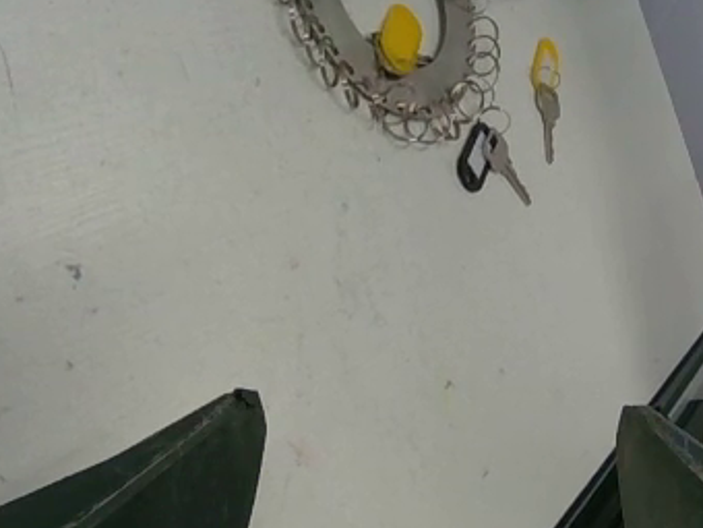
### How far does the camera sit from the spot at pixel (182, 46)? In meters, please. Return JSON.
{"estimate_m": 0.332}

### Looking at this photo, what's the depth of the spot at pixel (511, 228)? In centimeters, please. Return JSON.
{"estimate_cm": 46.8}

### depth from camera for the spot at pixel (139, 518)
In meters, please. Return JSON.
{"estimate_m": 0.099}

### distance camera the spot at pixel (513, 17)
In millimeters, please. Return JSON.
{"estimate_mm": 523}

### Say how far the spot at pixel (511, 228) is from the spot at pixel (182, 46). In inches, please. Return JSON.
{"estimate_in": 8.5}

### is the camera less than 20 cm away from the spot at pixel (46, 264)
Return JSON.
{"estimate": false}

